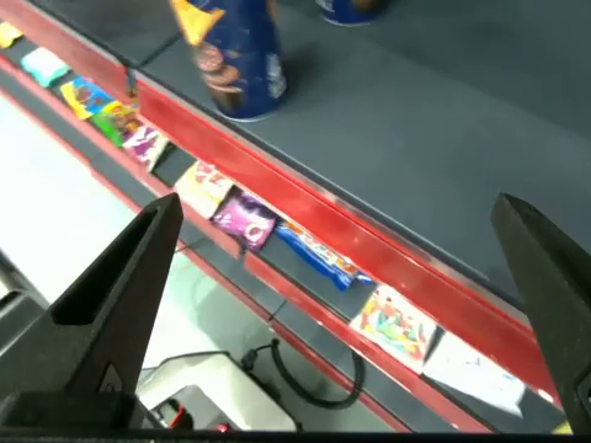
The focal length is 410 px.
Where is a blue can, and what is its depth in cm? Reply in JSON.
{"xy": [227, 26], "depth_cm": 24.3}
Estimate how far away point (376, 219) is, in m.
0.272
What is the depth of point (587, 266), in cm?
9.2
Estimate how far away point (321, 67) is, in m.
0.344
